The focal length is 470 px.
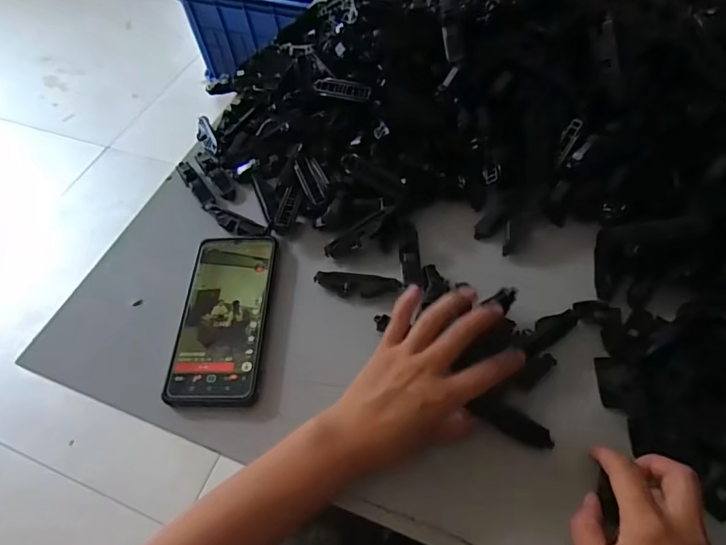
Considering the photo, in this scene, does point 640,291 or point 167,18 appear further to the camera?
point 167,18

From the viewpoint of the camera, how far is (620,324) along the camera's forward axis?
0.415m

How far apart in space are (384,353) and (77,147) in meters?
1.722

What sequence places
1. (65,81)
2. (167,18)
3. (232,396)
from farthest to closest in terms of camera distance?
(167,18), (65,81), (232,396)

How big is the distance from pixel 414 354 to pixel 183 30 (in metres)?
2.036

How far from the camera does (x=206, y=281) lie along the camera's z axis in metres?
0.451

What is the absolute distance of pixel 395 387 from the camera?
1.098ft

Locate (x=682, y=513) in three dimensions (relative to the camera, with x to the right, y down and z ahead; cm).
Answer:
(19.2, 14.5, 28.4)

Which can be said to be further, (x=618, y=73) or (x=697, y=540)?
(x=618, y=73)

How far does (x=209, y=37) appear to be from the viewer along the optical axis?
4.752 ft

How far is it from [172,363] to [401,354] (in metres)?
0.206

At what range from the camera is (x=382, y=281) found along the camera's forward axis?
44.0cm

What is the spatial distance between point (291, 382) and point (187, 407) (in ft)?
0.290

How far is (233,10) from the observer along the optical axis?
1.372 m

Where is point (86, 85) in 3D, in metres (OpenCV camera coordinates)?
(-1.002, -0.677, 1.710)

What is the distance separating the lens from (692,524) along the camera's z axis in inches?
10.98

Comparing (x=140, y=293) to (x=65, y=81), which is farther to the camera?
(x=65, y=81)

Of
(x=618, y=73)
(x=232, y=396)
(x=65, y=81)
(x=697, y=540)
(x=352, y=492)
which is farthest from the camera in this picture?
(x=65, y=81)

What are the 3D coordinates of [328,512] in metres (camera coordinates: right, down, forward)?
(-0.032, 0.221, 0.436)

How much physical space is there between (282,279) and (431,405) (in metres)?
0.203

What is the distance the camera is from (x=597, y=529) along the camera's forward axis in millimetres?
309

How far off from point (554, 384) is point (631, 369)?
0.196 feet

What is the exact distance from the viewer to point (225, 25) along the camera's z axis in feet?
4.614
